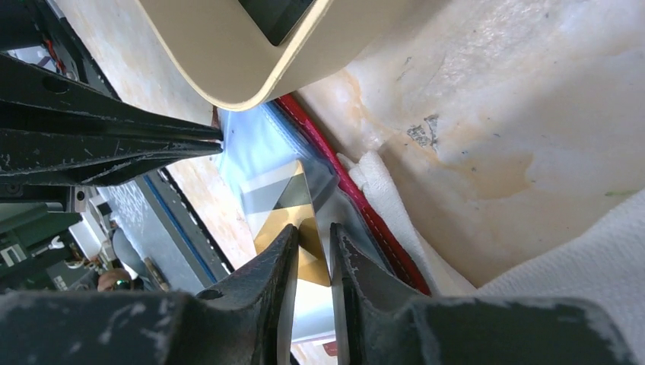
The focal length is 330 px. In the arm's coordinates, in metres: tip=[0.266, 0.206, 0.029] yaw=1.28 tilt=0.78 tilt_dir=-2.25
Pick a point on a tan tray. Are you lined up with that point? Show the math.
Tan tray: at (243, 71)
Spot straight below the gripper: (314, 230)
Gap right in the picture ≈ -0.021 m
Gap up in the picture ≈ 0.069 m
Picture right, in the arm's axes = (cos(yaw), sin(yaw)) = (cos(1.28), sin(1.28)) = (0.287, 0.958)
Picture up, in the arm's axes = (-sin(yaw), cos(yaw)) = (-0.958, 0.287)
Move = gap right × picture right + gap up × picture up = -0.021 × (0.287, 0.958) + 0.069 × (-0.958, 0.287) = (-0.072, 0.000) m
Target = tip + move = (0.266, 0.206) + (-0.072, 0.000) = (0.194, 0.206) m
Distance to move = √((-0.072)² + 0.000²) = 0.072 m
Lined up (within 0.02 m)? 0.072 ≥ 0.02, so no
